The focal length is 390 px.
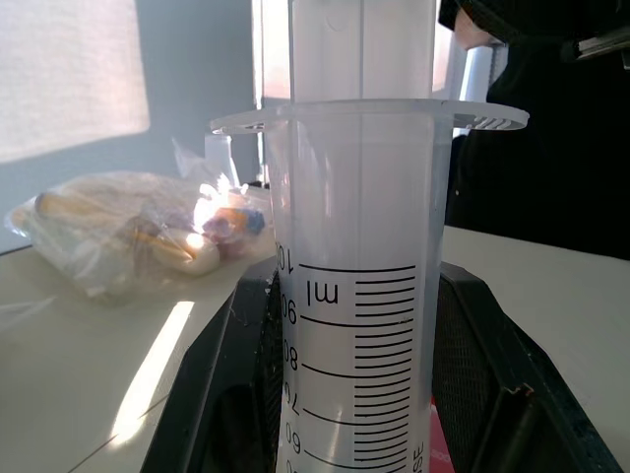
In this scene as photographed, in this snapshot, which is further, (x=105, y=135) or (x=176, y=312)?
(x=105, y=135)

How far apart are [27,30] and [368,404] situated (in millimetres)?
861

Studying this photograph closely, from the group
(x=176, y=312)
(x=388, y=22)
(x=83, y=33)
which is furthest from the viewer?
(x=83, y=33)

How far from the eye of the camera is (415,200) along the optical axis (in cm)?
7.4

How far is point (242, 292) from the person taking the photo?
7.9 centimetres

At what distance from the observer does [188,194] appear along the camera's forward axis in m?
0.53

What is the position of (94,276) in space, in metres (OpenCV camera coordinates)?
(-0.230, 0.036, 0.404)

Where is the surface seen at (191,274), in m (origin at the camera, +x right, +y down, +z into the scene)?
(-0.149, 0.039, 0.469)

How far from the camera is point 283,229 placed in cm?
8.1

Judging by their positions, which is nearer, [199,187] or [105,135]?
[199,187]

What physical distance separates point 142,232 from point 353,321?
441mm

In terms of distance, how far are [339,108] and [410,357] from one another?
0.166 ft

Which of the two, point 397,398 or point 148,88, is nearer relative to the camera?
point 397,398

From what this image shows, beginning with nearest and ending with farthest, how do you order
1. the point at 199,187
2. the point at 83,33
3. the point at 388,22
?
the point at 388,22
the point at 199,187
the point at 83,33

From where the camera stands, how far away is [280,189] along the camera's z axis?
0.08 meters

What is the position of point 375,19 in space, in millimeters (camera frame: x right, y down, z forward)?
(11, -40, 70)

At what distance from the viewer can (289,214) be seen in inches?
3.10

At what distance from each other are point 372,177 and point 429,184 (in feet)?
0.04

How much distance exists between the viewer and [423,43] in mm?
74

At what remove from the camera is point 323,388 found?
3.18 inches

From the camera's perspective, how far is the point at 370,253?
0.241 feet

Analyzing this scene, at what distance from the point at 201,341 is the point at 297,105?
0.151 ft

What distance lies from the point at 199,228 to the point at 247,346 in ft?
1.45
